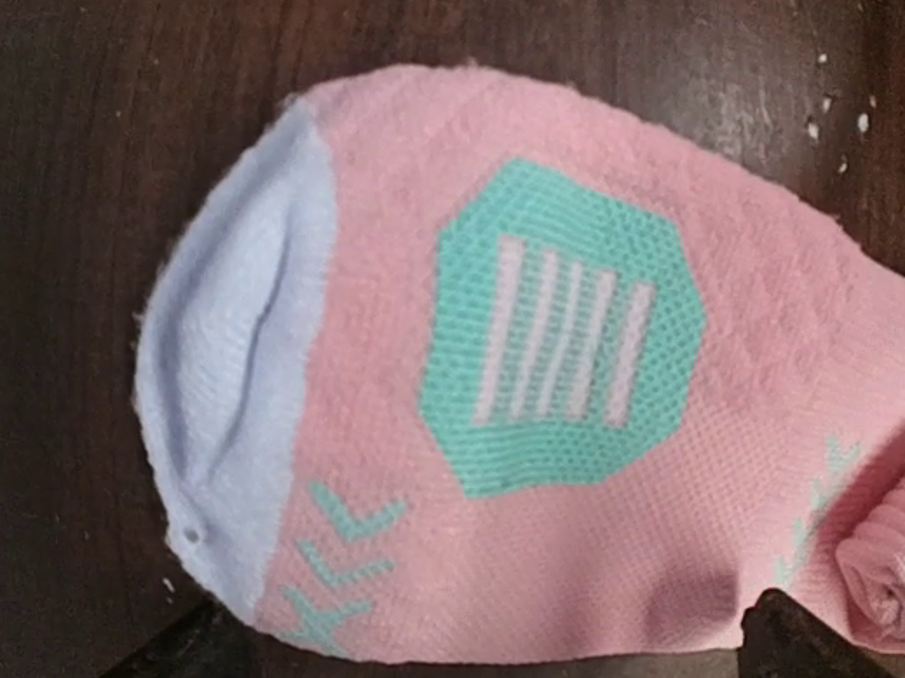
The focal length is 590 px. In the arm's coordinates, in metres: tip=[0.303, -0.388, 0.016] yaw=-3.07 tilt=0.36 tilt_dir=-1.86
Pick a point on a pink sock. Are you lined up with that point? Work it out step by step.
Pink sock: pixel (510, 380)
Spot straight below the gripper: (499, 631)
Gap right in the image ≈ 0.000 m
Gap up in the image ≈ 0.046 m
Image right, in the arm's axes = (cos(yaw), sin(yaw)) = (cos(-3.07), sin(-3.07)) = (-0.997, -0.072)
Image up, in the arm's axes = (-sin(yaw), cos(yaw)) = (0.072, -0.997)
Move = gap right * image right + gap up * image up = 0.000 * (-0.997, -0.072) + 0.046 * (0.072, -0.997) = (0.003, -0.046) m
Goal = tip + move = (0.303, -0.388) + (0.003, -0.046) = (0.306, -0.434) m
Distance to move = sqrt(0.003^2 + (-0.046)^2) = 0.046 m
Lined up (within 0.02 m)? 0.046 >= 0.02, so no
